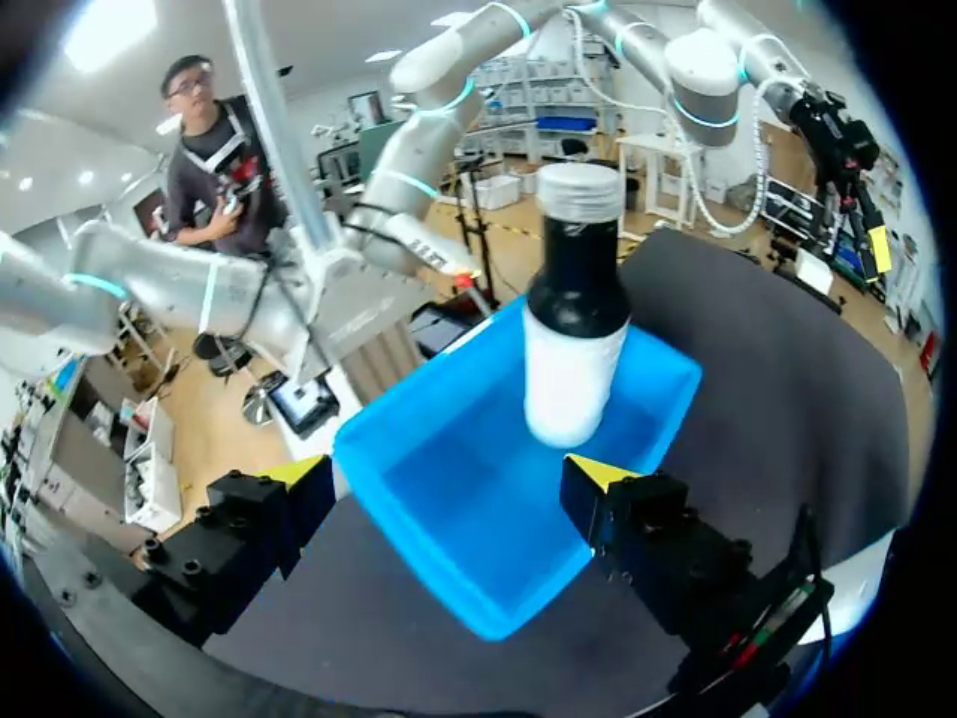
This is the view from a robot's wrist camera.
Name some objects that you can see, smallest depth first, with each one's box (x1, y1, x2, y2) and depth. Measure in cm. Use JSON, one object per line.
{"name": "black and white bottle", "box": [523, 163, 630, 449], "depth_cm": 14.6}
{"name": "blue plastic tray", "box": [333, 299, 701, 640], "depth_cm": 24.2}
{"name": "white table", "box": [271, 365, 362, 500], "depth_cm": 77.8}
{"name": "white table", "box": [618, 133, 703, 229], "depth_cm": 140.5}
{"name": "white plastic bin", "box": [659, 174, 680, 196], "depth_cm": 234.3}
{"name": "white plastic bin", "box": [476, 175, 522, 209], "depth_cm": 253.3}
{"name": "white plastic bin", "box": [514, 172, 537, 194], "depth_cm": 274.7}
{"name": "white plastic bin", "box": [568, 82, 594, 103], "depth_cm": 277.1}
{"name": "white plastic bin", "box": [550, 87, 570, 103], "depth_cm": 298.0}
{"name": "blue plastic tray", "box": [537, 115, 597, 132], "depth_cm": 329.1}

